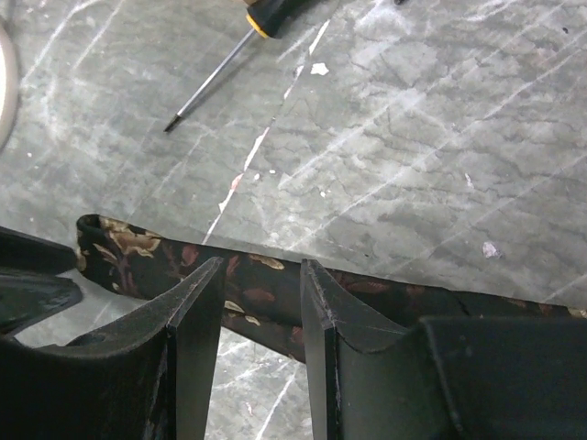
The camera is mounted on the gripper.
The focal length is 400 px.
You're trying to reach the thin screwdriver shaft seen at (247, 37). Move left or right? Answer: left
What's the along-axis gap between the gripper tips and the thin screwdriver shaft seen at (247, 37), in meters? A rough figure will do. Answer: 0.12 m
